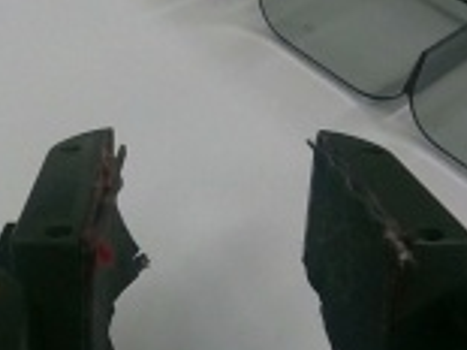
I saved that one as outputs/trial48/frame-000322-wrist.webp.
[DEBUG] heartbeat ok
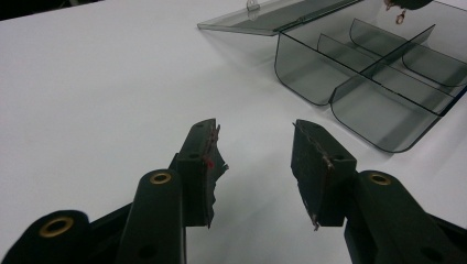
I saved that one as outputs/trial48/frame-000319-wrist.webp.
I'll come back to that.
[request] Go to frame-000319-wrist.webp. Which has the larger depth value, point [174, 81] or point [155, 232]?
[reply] point [174, 81]
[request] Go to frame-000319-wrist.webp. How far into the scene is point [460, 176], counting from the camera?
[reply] 156mm
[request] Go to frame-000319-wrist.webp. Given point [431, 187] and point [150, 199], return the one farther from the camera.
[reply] point [431, 187]
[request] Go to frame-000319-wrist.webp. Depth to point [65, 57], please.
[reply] 236mm
